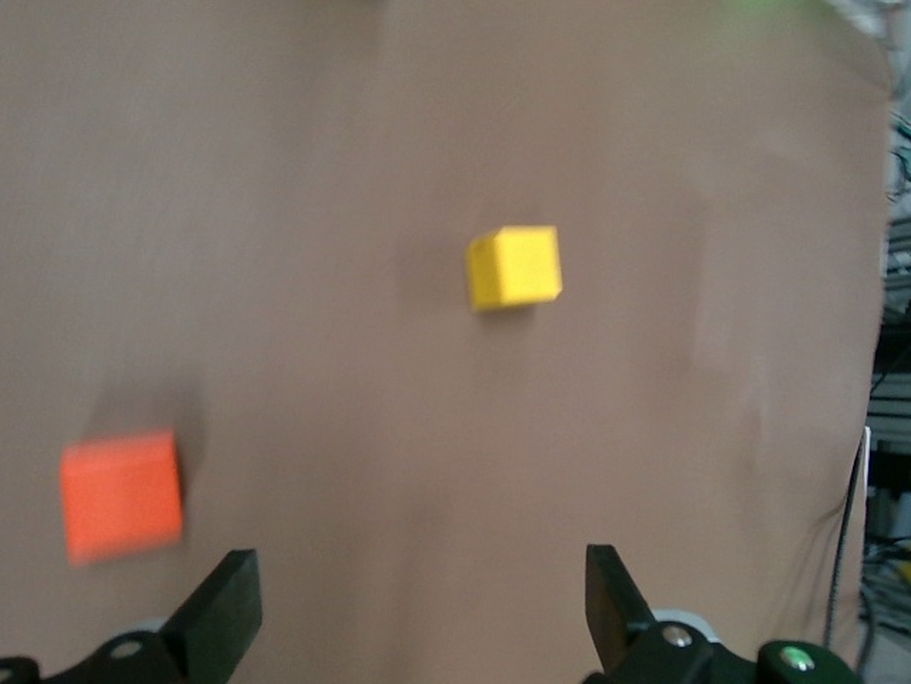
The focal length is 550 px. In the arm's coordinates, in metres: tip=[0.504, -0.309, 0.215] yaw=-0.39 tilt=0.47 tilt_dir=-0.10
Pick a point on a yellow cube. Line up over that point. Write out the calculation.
Yellow cube: pixel (514, 262)
Where the gripper would land: (297, 456)
Offset right in the picture ≈ 0.146 m
Offset up in the picture ≈ 0.132 m
Picture right, in the arm's axes = (cos(yaw), sin(yaw)) = (cos(-0.39), sin(-0.39)) = (0.925, -0.380)
Picture up, in the arm's axes = (-sin(yaw), cos(yaw)) = (0.380, 0.925)
Move = offset right × picture right + offset up × picture up = 0.146 × (0.925, -0.380) + 0.132 × (0.380, 0.925) = (0.185, 0.067) m
New position = tip + move = (0.504, -0.309) + (0.185, 0.067) = (0.689, -0.242) m
Distance to move = √(0.185² + 0.067²) = 0.197 m
Already lined up (within 0.02 m)? 0.197 ≥ 0.02, so no
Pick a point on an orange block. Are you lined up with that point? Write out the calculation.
Orange block: pixel (118, 483)
Where the gripper would land: (297, 456)
Offset right in the picture ≈ -0.098 m
Offset up in the picture ≈ 0.001 m
Picture right, in the arm's axes = (cos(yaw), sin(yaw)) = (cos(-0.39), sin(-0.39)) = (0.925, -0.380)
Picture up, in the arm's axes = (-sin(yaw), cos(yaw)) = (0.380, 0.925)
Move = offset right × picture right + offset up × picture up = -0.098 × (0.925, -0.380) + 0.001 × (0.380, 0.925) = (-0.090, 0.038) m
New position = tip + move = (0.504, -0.309) + (-0.090, 0.038) = (0.414, -0.271) m
Distance to move = √((-0.090)² + 0.038²) = 0.098 m
Lined up (within 0.02 m)? 0.098 ≥ 0.02, so no
